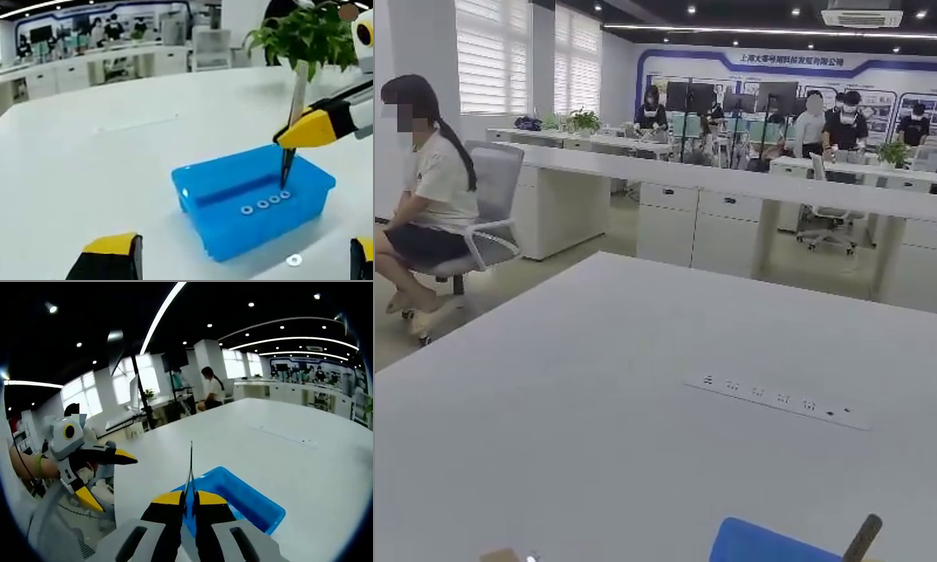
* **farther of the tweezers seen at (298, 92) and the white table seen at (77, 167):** The white table.
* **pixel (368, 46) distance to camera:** 164 mm.
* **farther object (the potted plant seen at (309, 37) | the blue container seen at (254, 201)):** The potted plant.
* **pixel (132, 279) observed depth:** 80 mm.
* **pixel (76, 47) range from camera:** 4654 mm.
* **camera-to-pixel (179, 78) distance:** 1058 mm.
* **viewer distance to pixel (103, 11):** 4502 mm.
